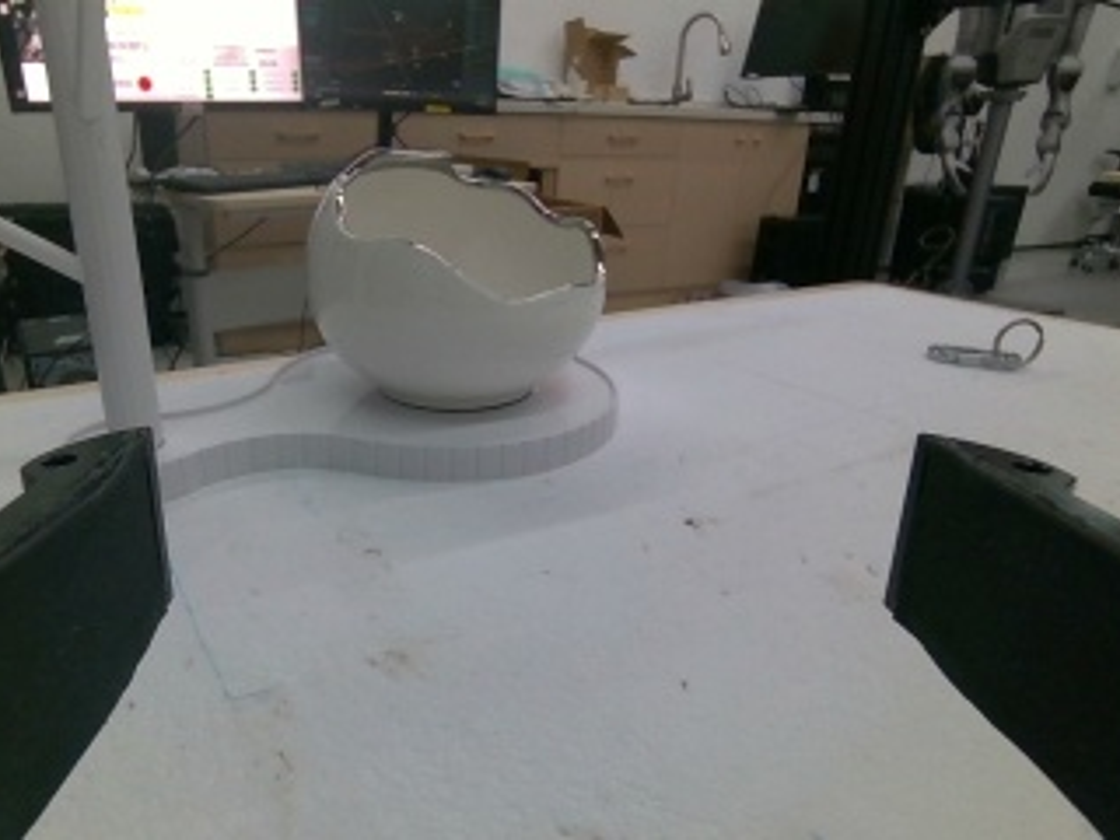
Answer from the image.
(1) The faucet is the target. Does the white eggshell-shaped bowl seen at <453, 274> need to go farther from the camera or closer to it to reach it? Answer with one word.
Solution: Farther
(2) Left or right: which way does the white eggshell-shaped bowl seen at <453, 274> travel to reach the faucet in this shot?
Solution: Right
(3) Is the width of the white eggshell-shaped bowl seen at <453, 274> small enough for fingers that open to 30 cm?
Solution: Yes
